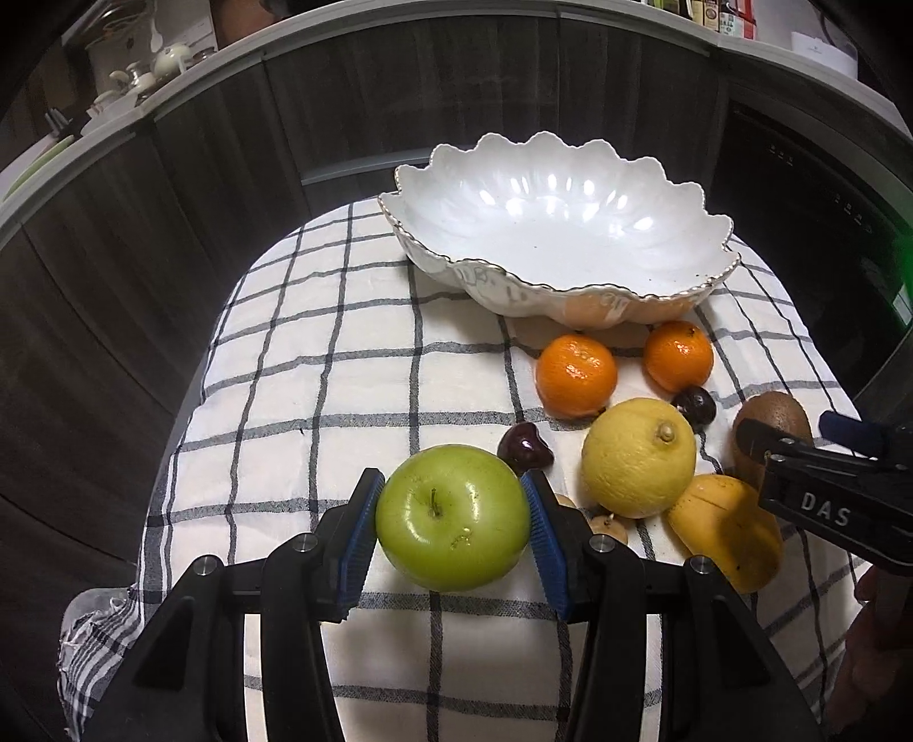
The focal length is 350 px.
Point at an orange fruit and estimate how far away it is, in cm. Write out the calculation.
Pixel: (575, 372)
Opposite edges: (576, 334), (576, 417)
Size in pixels = 417 - 334 = 83 px
Real size ~ 4.5 cm
Distance from the camera = focal length * real size / size in pixels = 350 * 4.5 / 83 = 19.0 cm
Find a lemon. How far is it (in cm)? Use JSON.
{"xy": [638, 447], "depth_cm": 11.8}
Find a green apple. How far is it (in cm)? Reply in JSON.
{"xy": [451, 516], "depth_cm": 8.9}
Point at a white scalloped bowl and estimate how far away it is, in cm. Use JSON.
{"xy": [585, 238], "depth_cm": 28.6}
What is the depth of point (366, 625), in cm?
13.5
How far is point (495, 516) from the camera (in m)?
0.09
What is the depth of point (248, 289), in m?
0.30
